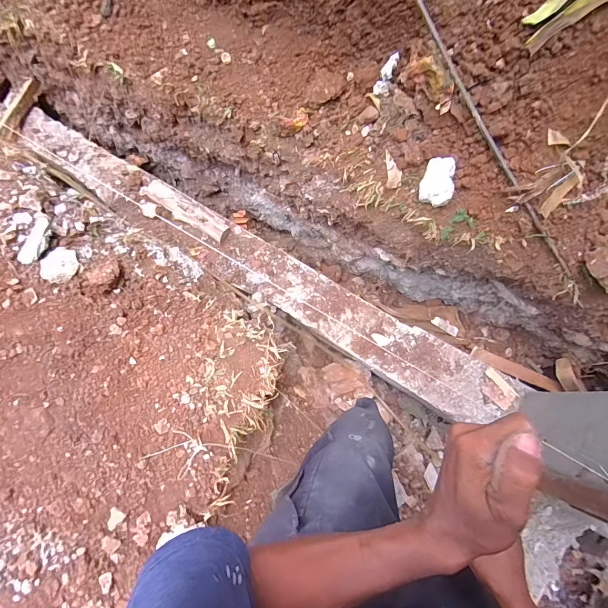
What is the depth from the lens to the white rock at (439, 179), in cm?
79.6
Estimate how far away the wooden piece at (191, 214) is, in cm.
107.5
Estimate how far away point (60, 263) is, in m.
0.76
